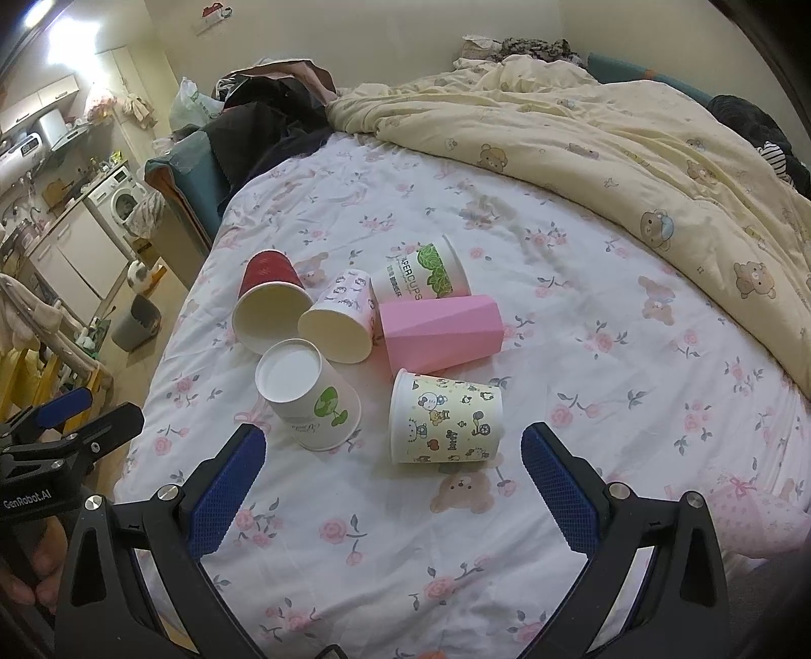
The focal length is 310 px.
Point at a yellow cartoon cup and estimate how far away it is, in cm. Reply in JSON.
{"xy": [446, 421], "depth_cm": 18.7}
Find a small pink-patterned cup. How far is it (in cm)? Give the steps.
Location: (340, 320)
Opposite edges: (322, 293), (373, 339)
Size in the image = sqrt((373 - 322)^2 + (339 - 293)^2) = 69 px
True size: about 6.2 cm
Distance from the camera = focal length * true size / size in the image = 310 * 6.2 / 69 = 27.9 cm
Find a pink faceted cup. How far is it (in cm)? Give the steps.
Location: (441, 330)
Opposite edges: (440, 298), (445, 368)
Size in the image = sqrt((445 - 440)^2 + (368 - 298)^2) = 70 px
True size: about 5.7 cm
Distance from the camera = focal length * true size / size in the image = 310 * 5.7 / 70 = 25.2 cm
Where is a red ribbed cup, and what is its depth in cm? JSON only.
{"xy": [269, 304], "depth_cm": 28.4}
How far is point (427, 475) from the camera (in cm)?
21.8
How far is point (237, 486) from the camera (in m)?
0.084
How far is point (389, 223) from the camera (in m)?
0.434
